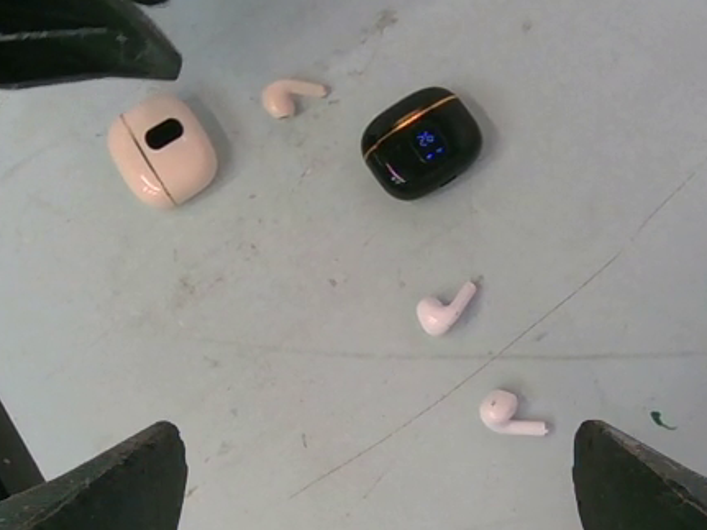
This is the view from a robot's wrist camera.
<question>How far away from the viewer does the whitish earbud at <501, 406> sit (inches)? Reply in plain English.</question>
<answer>The z-distance from the camera to the whitish earbud at <501, 406> is 12.3 inches.</answer>
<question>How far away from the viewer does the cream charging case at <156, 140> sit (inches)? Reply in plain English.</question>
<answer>The z-distance from the camera to the cream charging case at <156, 140> is 13.2 inches.</answer>
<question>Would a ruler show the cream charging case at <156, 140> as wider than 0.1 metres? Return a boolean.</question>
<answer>false</answer>
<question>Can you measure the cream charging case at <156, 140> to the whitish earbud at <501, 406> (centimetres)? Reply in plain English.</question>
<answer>From the cream charging case at <156, 140> to the whitish earbud at <501, 406> it is 20.3 centimetres.</answer>
